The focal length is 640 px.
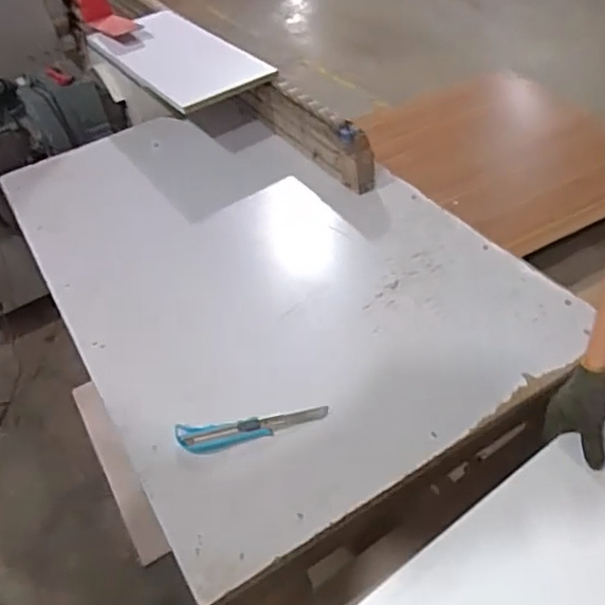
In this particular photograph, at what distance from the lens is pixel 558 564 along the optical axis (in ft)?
2.381

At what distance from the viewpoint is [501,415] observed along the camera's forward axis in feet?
2.856

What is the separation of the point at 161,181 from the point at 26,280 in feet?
2.325

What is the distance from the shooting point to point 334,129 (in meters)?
1.219

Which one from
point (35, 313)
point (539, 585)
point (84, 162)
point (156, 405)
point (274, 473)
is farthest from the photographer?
point (35, 313)

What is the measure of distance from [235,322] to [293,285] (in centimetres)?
11.9

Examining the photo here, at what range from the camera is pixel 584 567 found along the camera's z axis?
0.720 metres

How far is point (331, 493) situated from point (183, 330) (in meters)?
0.401

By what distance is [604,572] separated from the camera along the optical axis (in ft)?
2.341

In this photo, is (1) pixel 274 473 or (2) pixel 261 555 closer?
(2) pixel 261 555

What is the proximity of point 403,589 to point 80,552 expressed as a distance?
3.793 feet

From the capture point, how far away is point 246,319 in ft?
3.486

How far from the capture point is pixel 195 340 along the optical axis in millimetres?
1050

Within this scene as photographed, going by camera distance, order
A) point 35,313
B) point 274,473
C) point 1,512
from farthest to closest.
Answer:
point 35,313 > point 1,512 > point 274,473

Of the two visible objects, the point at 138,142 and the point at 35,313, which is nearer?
the point at 138,142

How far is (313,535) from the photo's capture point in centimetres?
76.9

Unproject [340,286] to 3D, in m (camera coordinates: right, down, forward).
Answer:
(0.063, -0.028, 1.075)

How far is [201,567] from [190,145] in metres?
0.999

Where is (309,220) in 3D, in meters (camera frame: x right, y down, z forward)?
(0.013, -0.153, 1.191)

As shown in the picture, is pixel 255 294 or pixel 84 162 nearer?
pixel 255 294

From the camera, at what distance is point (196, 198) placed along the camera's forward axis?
1.484 meters

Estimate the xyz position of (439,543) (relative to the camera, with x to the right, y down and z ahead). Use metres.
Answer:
(0.162, 0.285, 0.751)

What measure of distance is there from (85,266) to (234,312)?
1.117ft
